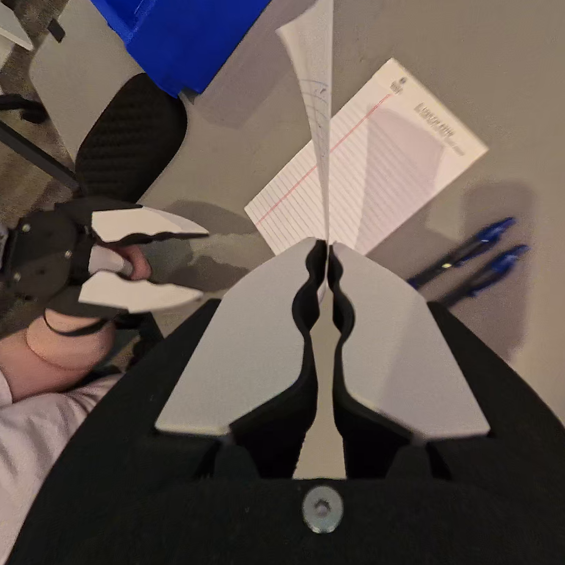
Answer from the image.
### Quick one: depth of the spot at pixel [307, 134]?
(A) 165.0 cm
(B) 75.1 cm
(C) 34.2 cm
C

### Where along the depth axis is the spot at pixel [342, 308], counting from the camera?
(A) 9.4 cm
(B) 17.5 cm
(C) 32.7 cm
A

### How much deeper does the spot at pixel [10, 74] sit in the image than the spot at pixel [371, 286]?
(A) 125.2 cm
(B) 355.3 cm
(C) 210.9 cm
C

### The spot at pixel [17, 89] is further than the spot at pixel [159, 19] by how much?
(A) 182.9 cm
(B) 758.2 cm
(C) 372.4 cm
A

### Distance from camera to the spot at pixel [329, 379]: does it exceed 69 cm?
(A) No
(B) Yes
A

